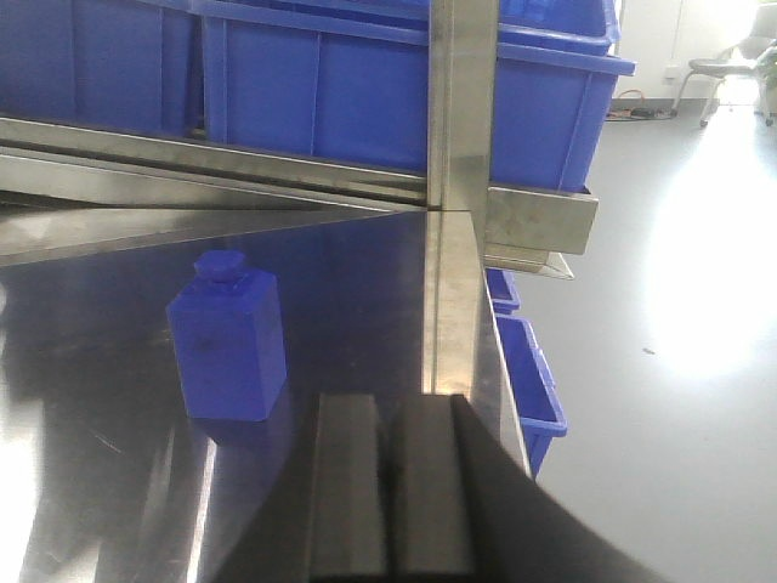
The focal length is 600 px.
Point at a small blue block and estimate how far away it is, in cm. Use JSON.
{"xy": [225, 315], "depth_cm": 29.2}
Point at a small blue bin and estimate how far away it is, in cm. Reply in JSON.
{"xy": [505, 300], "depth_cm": 128.4}
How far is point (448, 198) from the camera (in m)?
0.615
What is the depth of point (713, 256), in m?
2.297
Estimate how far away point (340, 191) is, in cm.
66.9
